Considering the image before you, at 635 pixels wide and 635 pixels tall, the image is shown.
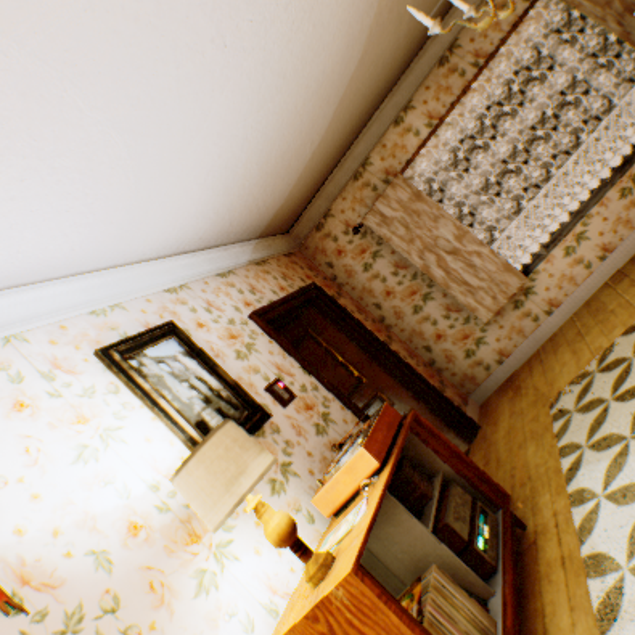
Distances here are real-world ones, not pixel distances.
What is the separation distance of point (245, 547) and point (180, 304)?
194 centimetres

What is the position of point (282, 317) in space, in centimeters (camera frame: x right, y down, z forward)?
(-35, -3, 503)

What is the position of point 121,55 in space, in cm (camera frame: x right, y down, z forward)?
(-91, -122, 225)

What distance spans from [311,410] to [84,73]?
279 centimetres

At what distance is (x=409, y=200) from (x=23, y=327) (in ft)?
14.4

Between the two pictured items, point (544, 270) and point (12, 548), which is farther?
point (544, 270)

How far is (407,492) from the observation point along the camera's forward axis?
323 cm

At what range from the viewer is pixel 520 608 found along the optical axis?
114 inches

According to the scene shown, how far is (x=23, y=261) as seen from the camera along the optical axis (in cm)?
281

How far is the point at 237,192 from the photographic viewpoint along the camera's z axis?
4.41 m

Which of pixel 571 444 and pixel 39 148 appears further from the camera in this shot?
pixel 571 444

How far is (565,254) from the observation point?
5697 mm

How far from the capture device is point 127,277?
3.73 meters

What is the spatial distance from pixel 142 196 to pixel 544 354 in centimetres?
447

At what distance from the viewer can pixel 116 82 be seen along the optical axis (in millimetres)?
2357

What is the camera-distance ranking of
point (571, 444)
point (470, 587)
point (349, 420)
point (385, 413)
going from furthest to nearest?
point (349, 420)
point (571, 444)
point (385, 413)
point (470, 587)

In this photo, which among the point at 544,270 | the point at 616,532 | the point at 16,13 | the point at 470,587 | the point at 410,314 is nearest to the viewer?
the point at 16,13

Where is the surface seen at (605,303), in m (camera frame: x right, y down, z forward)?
(2.86, -0.17, 5.15)

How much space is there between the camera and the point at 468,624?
243cm

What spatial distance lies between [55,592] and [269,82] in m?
3.11

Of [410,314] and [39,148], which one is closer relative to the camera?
[39,148]

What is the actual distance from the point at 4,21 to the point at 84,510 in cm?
200

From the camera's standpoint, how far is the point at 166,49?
8.03 feet
